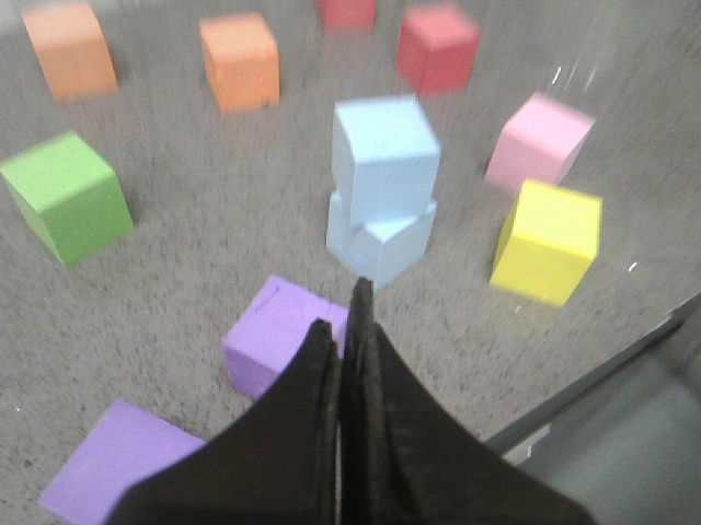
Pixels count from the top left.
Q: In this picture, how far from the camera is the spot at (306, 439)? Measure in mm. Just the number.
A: 71
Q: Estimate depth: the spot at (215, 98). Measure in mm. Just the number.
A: 568
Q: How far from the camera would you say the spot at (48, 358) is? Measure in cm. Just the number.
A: 36.8
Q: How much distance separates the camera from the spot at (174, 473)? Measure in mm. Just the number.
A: 62
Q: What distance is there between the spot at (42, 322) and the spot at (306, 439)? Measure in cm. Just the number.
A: 38.1
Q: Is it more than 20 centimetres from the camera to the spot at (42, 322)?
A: yes
